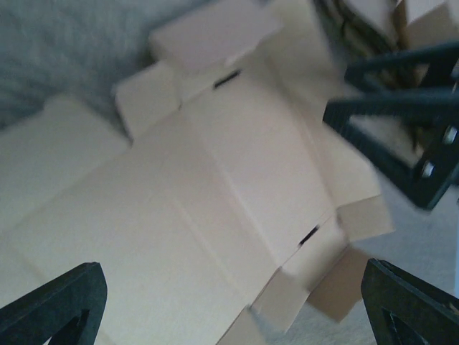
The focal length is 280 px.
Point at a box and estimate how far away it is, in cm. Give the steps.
Location: (234, 205)
Edge pixels: (130, 78), (251, 310)
Size in pixels = √((251 - 130)² + (310 - 78)²) = 262 px
Physical size ≈ 22.0 cm
Distance = focal length × physical size / size in pixels = 280 × 22.0 / 262 = 23.5 cm
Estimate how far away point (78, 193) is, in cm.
17.5
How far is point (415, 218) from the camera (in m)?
0.474
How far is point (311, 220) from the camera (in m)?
0.310
